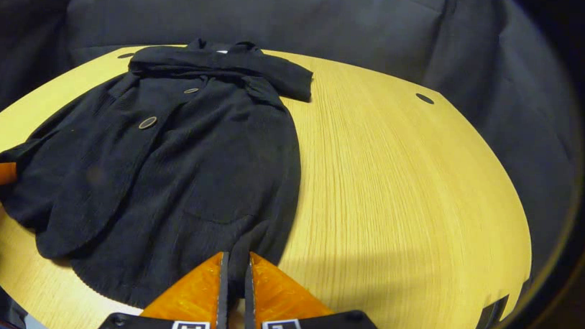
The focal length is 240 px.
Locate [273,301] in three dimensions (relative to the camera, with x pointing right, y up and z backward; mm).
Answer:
(-4, -67, -88)

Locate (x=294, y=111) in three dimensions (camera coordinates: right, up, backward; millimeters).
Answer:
(5, 81, -315)

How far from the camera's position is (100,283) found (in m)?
0.10

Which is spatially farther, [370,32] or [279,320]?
[370,32]

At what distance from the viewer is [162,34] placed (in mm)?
587

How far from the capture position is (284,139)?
0.801 ft

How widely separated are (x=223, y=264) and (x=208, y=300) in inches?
1.44

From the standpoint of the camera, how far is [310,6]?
53.5cm

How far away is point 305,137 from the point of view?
271 millimetres

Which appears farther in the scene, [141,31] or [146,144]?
[141,31]

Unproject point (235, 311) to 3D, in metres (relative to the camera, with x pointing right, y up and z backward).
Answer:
(-0.026, -0.094, -0.106)

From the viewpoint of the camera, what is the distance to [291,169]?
0.21 meters

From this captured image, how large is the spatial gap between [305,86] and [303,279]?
0.33 m

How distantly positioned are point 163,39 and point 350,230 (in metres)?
0.82

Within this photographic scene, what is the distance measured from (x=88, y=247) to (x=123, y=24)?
2.864ft

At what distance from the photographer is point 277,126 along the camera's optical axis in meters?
0.26

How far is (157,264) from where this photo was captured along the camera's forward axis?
0.12 meters

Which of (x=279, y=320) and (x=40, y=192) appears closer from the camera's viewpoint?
(x=279, y=320)

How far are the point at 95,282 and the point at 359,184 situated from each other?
0.24m

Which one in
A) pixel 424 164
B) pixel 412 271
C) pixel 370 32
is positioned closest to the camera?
pixel 412 271

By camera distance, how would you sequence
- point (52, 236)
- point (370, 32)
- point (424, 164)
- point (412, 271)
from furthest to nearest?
point (370, 32)
point (424, 164)
point (412, 271)
point (52, 236)

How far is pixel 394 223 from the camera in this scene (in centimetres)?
19.6

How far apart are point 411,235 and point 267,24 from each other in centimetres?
68.3
